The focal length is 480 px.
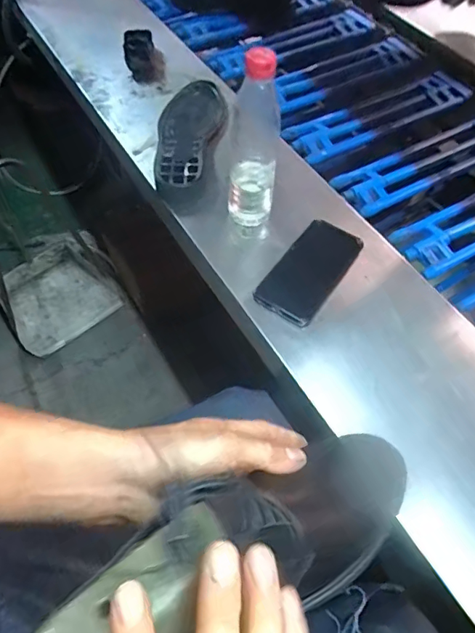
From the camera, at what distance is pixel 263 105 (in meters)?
0.548

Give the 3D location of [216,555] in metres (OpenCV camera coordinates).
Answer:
(-0.010, 0.107, 0.215)

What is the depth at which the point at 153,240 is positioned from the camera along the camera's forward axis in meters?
1.599

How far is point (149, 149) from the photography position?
0.780m

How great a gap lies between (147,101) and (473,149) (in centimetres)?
59.9

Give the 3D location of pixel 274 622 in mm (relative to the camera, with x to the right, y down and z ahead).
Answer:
(17, 139, 218)

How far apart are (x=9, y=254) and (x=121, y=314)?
544mm

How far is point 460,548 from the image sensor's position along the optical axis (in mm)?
465

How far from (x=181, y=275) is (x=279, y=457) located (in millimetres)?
1302

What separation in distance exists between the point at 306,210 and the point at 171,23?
75.4 cm

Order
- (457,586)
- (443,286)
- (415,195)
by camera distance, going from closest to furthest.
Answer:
(457,586), (415,195), (443,286)

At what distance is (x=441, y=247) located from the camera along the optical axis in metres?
0.723

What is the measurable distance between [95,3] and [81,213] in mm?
996

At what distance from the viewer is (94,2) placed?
1074 millimetres

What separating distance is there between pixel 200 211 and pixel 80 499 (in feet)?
1.628

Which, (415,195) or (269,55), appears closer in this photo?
(269,55)

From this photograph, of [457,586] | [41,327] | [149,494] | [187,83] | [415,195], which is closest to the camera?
[149,494]

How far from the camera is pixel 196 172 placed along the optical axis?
711 mm

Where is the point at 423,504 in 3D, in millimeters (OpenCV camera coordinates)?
(187, 190, 484)

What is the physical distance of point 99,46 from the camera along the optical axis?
99.8cm

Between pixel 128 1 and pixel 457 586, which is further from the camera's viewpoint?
pixel 128 1

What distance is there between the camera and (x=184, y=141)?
0.777 metres

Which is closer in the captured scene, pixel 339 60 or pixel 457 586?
pixel 457 586
